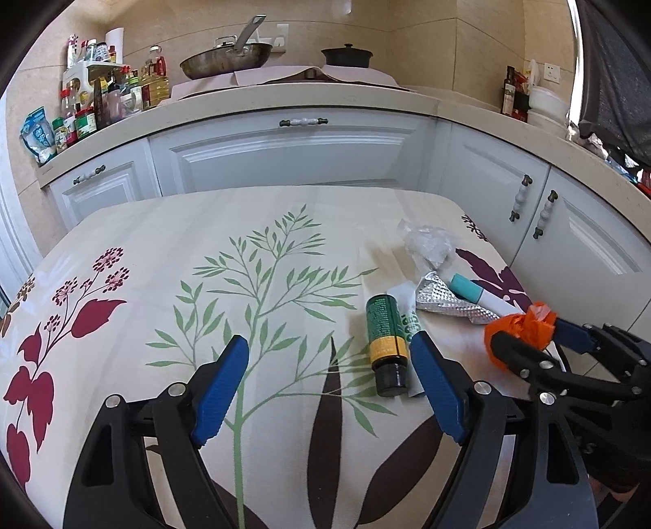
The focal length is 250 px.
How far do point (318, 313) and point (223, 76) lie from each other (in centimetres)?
73.9

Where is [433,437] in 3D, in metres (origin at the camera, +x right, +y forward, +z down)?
(0.062, 0.116, 0.098)

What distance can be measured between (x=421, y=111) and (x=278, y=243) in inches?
24.26

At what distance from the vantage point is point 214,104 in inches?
16.69

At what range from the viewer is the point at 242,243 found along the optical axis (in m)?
0.258

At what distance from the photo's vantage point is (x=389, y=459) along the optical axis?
10.8cm

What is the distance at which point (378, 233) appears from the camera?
0.277m

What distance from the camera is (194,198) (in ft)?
1.164

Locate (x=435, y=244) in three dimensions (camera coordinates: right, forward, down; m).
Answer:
(0.094, 0.206, -0.025)

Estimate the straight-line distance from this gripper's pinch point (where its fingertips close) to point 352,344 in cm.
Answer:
4.4

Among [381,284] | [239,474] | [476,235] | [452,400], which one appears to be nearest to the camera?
[452,400]

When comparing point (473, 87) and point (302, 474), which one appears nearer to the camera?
point (302, 474)

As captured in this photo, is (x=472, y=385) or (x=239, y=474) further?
(x=239, y=474)

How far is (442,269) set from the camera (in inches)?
9.18

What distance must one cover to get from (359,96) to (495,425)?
66.6 cm

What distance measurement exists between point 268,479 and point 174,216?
34.8cm

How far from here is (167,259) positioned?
23.6 centimetres

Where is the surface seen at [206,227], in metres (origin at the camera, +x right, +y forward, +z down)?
(-0.155, 0.284, -0.057)

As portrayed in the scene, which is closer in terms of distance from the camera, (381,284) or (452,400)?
(452,400)

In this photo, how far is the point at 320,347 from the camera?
166mm

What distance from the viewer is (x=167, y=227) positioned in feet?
0.948

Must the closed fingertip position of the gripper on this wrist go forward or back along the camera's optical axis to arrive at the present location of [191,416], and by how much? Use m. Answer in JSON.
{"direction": "back", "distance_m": 0.068}

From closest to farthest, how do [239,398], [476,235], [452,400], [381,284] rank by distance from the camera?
[452,400] < [239,398] < [381,284] < [476,235]

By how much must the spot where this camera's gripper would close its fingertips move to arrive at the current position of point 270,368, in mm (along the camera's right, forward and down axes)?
(-38, 22, 28)

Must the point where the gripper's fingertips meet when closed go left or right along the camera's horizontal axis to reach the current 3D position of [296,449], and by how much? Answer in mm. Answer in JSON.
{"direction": "left", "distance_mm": 18}

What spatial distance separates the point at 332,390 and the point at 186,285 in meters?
0.163

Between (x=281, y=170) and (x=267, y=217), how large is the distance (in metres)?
0.358
